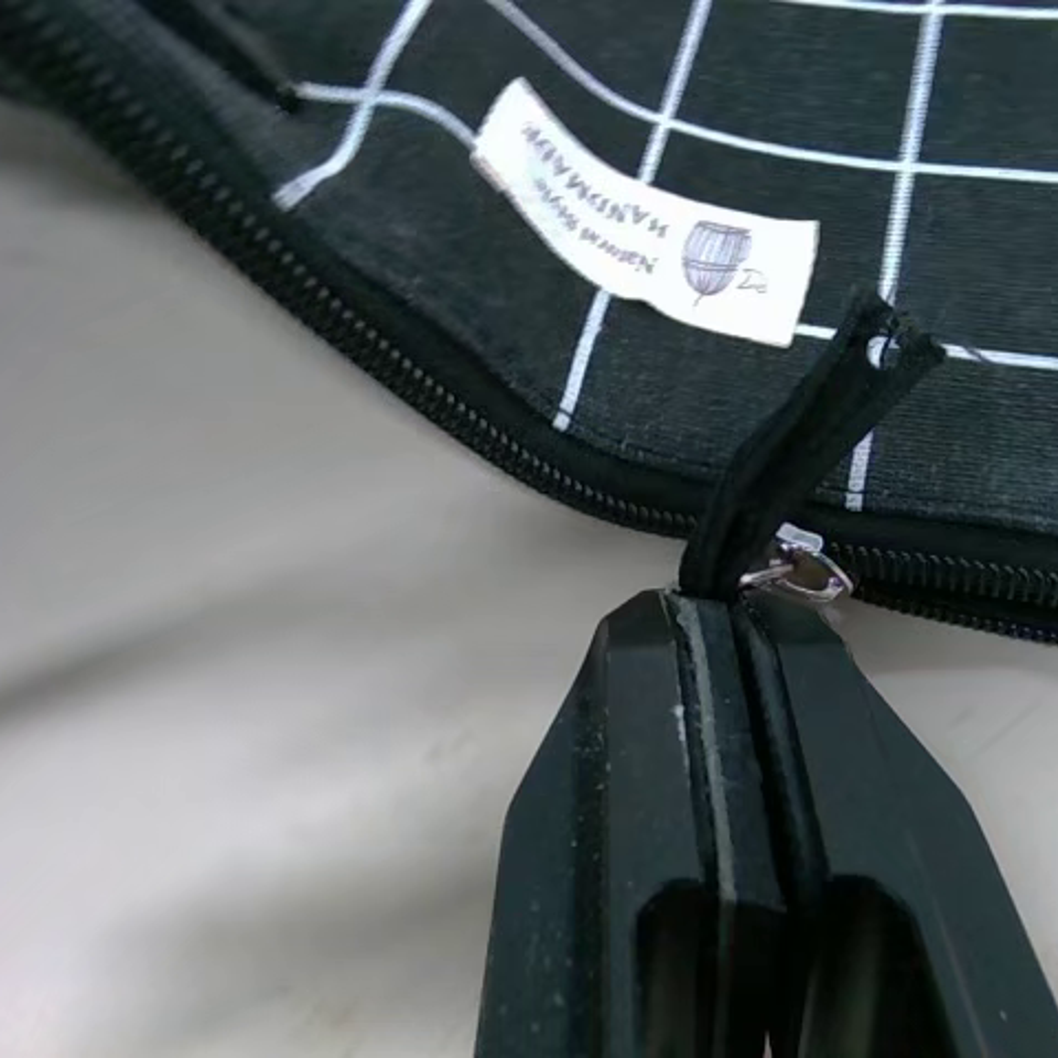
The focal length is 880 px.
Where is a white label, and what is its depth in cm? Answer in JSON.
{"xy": [719, 270], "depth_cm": 11.9}
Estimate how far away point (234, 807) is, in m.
0.110
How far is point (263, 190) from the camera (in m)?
0.112
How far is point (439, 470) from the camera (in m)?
0.114
